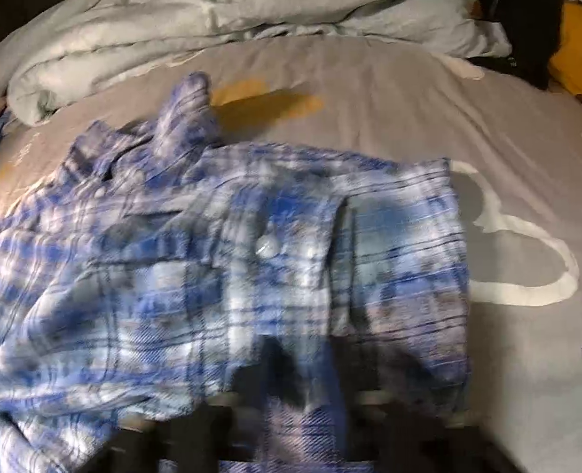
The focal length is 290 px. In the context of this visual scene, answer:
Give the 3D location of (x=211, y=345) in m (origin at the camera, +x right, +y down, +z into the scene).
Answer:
(-0.036, 0.047, 0.117)

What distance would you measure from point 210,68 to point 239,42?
11.1 centimetres

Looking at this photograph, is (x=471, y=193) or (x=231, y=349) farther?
(x=471, y=193)

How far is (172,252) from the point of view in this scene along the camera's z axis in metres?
0.137

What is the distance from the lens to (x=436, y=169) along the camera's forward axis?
0.503 feet

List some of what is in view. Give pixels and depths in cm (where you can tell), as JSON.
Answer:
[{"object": "bed", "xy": [392, 107], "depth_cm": 23.9}, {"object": "rumpled pale duvet", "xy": [214, 13]}]

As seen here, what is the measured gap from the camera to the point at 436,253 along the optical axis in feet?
0.413

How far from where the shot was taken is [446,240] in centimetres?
12.7

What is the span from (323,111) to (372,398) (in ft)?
0.781

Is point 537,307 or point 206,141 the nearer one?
point 537,307

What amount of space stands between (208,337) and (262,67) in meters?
0.343

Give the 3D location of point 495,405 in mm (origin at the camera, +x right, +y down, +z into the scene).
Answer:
(96, 75, 91)

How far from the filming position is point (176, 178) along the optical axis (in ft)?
0.661

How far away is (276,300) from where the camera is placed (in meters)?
0.126

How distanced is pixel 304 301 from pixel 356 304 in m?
0.023

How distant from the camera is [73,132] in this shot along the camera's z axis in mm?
353

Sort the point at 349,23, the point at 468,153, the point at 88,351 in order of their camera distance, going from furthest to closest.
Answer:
the point at 349,23 → the point at 468,153 → the point at 88,351

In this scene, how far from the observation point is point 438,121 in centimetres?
22.2
